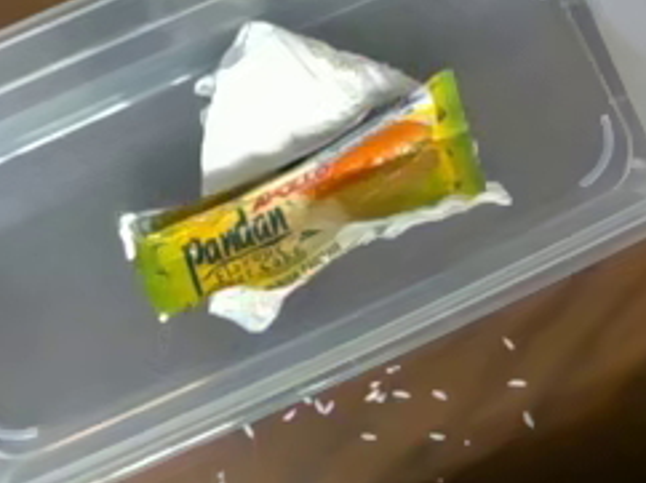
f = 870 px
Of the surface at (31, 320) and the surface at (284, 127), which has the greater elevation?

The surface at (284, 127).

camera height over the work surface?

About 0.356 m.

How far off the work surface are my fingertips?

About 0.257 m.

